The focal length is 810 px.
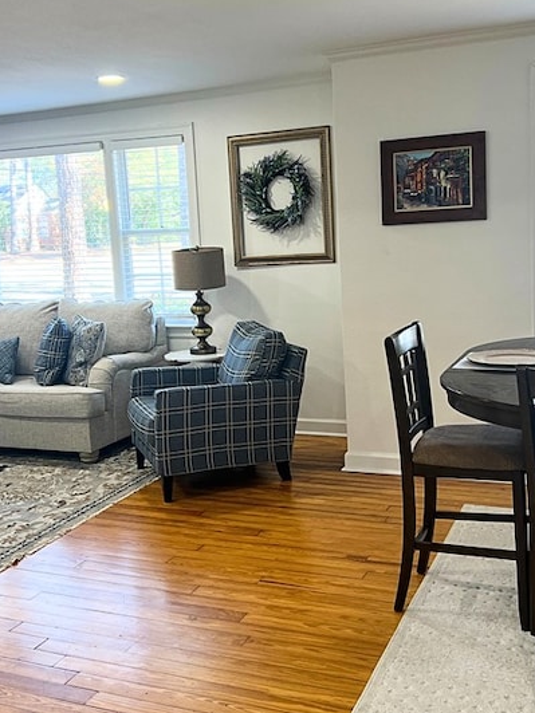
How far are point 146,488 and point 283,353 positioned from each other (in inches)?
43.2

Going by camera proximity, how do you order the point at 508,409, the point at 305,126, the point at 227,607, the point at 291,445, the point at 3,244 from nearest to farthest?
the point at 508,409 < the point at 227,607 < the point at 291,445 < the point at 305,126 < the point at 3,244

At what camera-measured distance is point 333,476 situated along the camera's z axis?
473 cm

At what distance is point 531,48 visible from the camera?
4.13m

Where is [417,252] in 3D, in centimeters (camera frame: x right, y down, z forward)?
(84, -58, 452)

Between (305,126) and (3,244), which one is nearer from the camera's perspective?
(305,126)

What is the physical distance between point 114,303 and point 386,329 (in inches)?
85.0

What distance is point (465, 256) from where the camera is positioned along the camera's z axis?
4438 mm

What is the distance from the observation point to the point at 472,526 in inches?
151

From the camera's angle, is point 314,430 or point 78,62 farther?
point 314,430

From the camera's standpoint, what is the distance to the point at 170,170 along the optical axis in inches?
234

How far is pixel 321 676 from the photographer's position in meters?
2.64

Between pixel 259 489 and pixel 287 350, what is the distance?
2.59 feet

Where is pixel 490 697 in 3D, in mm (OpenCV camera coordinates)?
(661, 1011, 2479)

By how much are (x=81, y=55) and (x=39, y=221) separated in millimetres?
2383

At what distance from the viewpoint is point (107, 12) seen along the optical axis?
11.4ft

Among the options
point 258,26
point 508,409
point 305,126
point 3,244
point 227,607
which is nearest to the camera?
point 508,409

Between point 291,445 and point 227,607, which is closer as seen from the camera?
point 227,607

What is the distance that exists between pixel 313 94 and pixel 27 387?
271 centimetres

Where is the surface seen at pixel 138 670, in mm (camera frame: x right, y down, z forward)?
(-425, 1034, 2731)

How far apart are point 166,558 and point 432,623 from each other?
126cm

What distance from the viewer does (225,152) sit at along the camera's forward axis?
572 centimetres

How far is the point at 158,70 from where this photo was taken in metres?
4.85
